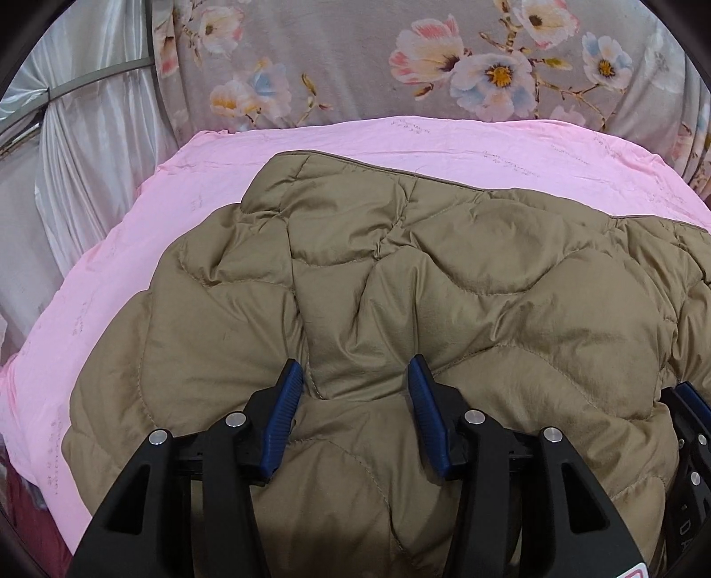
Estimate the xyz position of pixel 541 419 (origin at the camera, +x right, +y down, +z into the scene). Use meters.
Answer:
(0.070, 0.047, 0.080)

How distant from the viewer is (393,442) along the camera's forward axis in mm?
92

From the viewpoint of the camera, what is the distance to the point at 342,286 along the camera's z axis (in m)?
0.14

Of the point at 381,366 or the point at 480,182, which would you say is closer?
the point at 381,366

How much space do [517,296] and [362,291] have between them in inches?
3.06

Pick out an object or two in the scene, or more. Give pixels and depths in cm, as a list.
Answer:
- puffy tan quilted jacket (445, 285): 12.9 cm
- smooth pink sheet (133, 249): 38.4 cm

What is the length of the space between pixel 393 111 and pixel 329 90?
0.17 m

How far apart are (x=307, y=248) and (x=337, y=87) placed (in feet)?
2.05

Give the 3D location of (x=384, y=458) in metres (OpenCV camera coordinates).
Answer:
(0.010, 0.060, 0.088)

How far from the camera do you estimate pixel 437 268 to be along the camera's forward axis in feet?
0.45

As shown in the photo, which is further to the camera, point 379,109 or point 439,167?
point 379,109

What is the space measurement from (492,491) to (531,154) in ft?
1.76

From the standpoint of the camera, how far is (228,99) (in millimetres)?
589

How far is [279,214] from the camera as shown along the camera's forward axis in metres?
0.18

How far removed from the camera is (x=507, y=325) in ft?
0.36

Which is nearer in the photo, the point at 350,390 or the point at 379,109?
the point at 350,390

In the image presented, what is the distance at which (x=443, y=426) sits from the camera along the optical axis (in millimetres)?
71

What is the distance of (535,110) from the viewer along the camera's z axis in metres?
0.46
